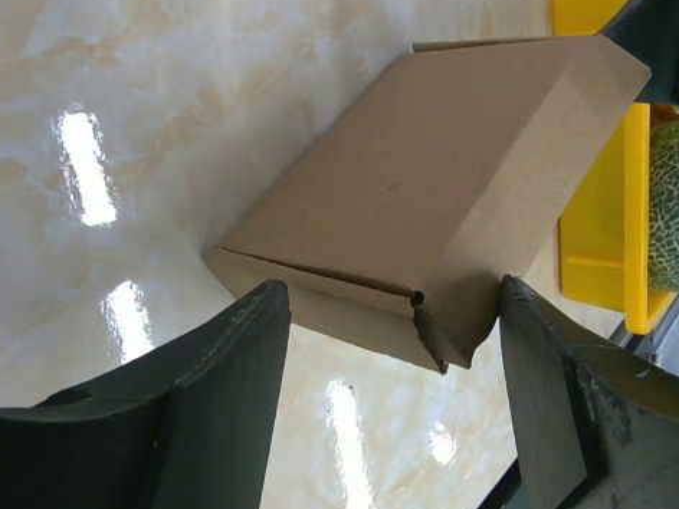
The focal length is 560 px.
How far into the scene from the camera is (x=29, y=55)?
14.1 centimetres

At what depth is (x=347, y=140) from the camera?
0.200 meters

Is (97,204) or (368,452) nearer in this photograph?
(97,204)

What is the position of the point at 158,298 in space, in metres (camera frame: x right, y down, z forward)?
(-0.054, 0.013, 0.175)

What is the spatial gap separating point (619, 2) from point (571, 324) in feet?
0.943

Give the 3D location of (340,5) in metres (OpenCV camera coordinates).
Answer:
(0.000, -0.097, 0.213)

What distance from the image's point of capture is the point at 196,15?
6.74 inches

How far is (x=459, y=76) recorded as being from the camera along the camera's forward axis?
0.197m

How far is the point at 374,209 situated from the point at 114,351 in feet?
0.278

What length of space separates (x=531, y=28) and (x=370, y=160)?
211mm

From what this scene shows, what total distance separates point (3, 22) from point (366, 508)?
231 mm

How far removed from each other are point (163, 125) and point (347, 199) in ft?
0.192

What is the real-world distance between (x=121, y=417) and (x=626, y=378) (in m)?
0.067

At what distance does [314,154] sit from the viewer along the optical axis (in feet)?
0.671

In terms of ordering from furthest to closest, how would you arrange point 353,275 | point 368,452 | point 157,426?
1. point 368,452
2. point 353,275
3. point 157,426

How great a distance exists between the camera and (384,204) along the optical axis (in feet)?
0.523

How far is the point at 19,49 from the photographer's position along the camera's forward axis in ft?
0.458

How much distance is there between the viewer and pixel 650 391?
0.073 m

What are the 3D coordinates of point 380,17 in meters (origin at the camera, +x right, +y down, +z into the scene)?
(0.017, -0.100, 0.230)

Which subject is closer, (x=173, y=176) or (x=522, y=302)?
(x=522, y=302)

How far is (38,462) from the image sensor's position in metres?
0.053

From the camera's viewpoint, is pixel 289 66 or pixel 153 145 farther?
pixel 289 66

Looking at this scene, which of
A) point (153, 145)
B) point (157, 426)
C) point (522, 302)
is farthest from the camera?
point (153, 145)
